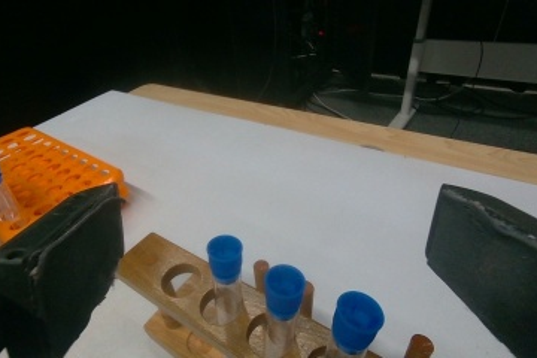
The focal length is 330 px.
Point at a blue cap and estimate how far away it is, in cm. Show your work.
Position in the image: (284, 278)
Opposite edges: (285, 266), (285, 319)
Apparent size = 319 - 266 = 53 px
Actual size ≈ 2.1 cm
Distance = focal length · actual size / apparent size = 330 · 2.1 / 53 = 13.1 cm
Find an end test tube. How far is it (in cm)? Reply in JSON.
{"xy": [224, 243], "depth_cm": 15.1}
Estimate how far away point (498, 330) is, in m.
0.067
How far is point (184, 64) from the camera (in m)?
1.726
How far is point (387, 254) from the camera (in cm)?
28.1
